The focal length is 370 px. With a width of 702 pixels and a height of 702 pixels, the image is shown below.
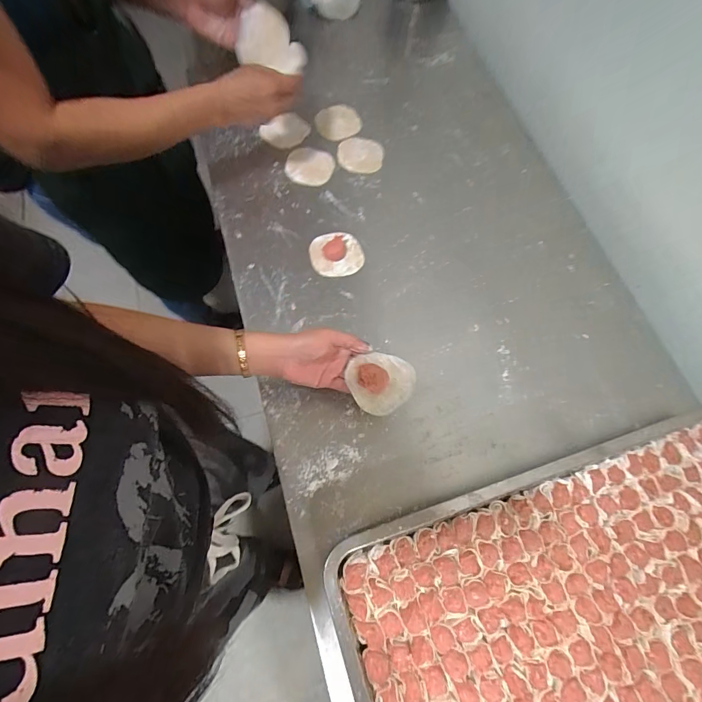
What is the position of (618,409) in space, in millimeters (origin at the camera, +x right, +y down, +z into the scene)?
(378, 83, 530)

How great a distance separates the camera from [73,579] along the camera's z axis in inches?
6.40

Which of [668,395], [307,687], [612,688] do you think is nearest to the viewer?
[612,688]

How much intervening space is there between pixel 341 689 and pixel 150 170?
87.4 centimetres

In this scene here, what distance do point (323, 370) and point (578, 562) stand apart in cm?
37.4

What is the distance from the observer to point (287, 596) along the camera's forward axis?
1.188 meters

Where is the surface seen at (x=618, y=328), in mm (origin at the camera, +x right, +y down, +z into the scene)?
(414, -35, 579)

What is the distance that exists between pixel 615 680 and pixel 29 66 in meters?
0.920

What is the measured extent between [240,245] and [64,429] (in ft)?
1.627

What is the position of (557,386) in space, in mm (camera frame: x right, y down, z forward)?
(301, 52, 546)

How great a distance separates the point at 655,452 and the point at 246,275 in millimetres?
619

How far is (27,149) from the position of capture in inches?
17.37

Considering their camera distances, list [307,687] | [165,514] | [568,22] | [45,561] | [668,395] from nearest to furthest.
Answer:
1. [45,561]
2. [165,514]
3. [668,395]
4. [568,22]
5. [307,687]

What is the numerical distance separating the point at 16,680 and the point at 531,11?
42.10 inches

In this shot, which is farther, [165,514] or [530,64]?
[530,64]

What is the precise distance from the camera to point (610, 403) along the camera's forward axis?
0.535m

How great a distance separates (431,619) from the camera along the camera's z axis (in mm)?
408

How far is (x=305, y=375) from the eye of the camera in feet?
1.480

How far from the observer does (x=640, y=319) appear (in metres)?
0.589

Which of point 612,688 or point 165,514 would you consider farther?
point 612,688

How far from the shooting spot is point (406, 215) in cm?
64.8

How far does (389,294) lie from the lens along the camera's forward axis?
1.936 ft

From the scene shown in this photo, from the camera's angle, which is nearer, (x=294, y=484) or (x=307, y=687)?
(x=294, y=484)
